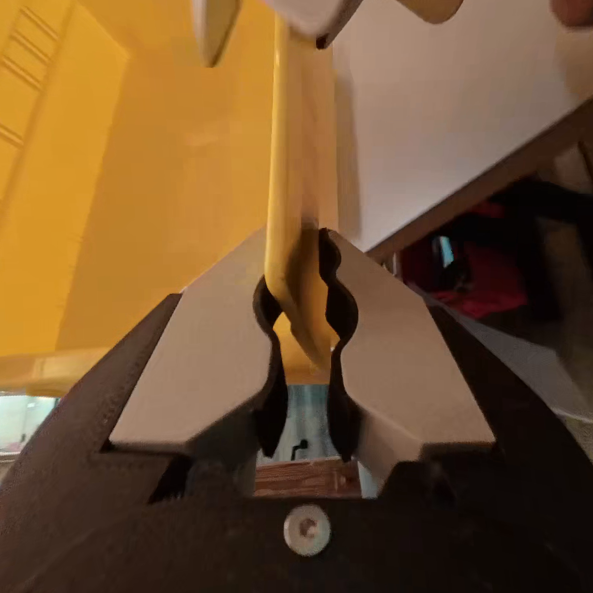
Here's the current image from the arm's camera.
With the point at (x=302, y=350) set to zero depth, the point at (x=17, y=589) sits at -8.4 centimetres.
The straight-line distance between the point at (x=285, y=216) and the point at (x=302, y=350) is 5.2 centimetres.
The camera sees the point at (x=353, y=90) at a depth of 44.1 centimetres.
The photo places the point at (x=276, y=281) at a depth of 9.9 centimetres.
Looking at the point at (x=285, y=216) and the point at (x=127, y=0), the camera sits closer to the point at (x=285, y=216).
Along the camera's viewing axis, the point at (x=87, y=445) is 6.8 centimetres out.
